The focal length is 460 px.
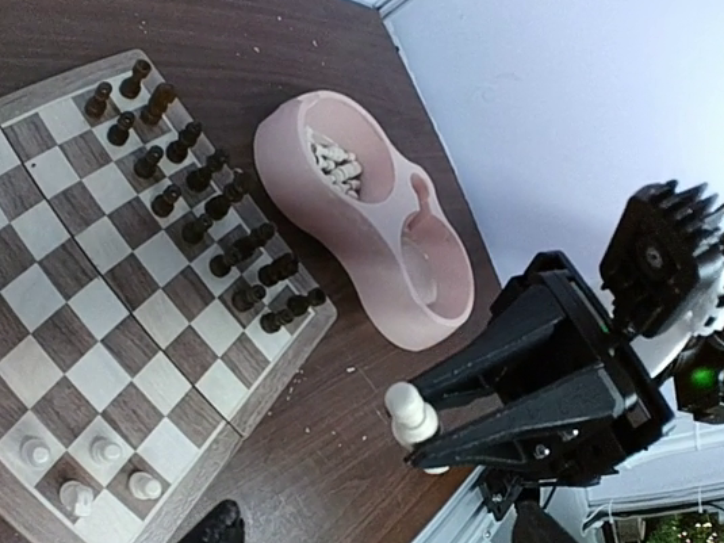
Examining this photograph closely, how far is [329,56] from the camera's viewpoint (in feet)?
1.85

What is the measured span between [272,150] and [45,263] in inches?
8.99

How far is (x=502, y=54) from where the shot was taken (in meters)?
0.68

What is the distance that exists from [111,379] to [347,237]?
0.25m

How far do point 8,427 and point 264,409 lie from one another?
173 mm

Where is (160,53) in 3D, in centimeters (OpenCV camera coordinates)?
(-18.8, -20.4, 36.6)

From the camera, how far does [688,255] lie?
10.7 cm

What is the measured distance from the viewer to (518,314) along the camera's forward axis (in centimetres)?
17.6

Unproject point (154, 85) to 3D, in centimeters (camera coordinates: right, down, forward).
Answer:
(-16.7, -15.1, 32.3)

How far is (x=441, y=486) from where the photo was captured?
44.5 cm

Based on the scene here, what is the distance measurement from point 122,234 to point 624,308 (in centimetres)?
28.3

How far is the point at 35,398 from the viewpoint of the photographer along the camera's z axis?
202mm

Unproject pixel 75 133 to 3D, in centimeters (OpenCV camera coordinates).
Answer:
(-19.8, -9.7, 26.3)

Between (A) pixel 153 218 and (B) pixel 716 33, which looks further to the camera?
(B) pixel 716 33

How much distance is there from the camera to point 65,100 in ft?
0.86

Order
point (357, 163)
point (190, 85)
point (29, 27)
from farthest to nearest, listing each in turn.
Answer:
1. point (357, 163)
2. point (190, 85)
3. point (29, 27)

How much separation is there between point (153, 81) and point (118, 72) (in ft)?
0.10

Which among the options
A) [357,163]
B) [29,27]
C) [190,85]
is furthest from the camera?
[357,163]

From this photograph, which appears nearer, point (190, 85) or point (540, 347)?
point (540, 347)

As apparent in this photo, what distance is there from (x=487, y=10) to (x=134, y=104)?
618mm

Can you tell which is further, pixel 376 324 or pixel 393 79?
pixel 393 79

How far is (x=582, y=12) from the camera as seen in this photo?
0.58 meters

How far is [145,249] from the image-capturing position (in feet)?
0.92
